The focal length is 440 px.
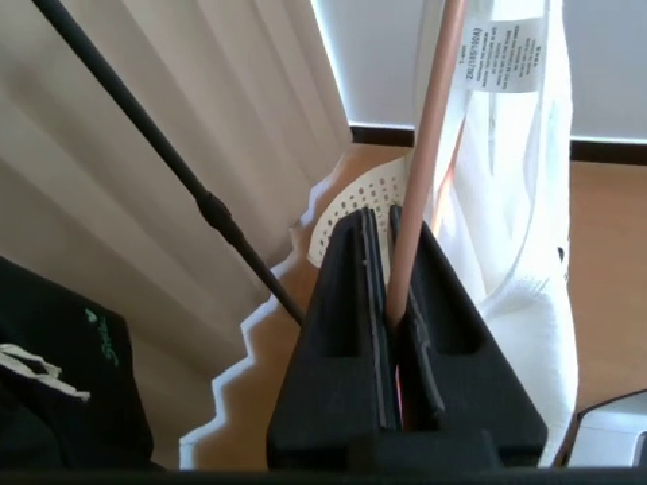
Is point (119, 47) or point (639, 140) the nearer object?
point (119, 47)

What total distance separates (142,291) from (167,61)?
1.745 ft

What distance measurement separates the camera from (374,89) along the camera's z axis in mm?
1609

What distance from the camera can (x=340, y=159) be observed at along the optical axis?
1820mm

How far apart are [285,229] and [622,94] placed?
1.11 meters

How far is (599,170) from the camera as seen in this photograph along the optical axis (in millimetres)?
1397

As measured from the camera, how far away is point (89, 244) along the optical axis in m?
0.93

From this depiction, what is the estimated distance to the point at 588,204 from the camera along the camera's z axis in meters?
1.34

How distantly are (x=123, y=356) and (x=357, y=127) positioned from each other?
137.4 centimetres

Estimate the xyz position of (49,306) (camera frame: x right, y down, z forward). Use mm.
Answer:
(-341, 80, 568)

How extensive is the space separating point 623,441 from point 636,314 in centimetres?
46.2

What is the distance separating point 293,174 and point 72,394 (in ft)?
3.66

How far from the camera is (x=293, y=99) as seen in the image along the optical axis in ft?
4.71

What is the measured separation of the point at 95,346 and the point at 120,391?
0.07 meters

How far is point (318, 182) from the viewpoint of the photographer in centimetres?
170.4

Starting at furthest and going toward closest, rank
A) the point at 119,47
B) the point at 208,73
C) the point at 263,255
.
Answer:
the point at 263,255 → the point at 208,73 → the point at 119,47

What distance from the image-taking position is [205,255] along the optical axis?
1249 mm

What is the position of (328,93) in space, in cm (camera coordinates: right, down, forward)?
(2.1, -54.5, 161.7)

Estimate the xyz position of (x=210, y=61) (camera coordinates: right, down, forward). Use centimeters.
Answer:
(-27.2, -44.3, 109.3)

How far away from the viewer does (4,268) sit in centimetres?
53.2

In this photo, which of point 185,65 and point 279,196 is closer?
point 185,65

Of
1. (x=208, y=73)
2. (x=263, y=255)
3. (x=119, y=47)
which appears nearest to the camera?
(x=119, y=47)

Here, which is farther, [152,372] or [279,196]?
[279,196]
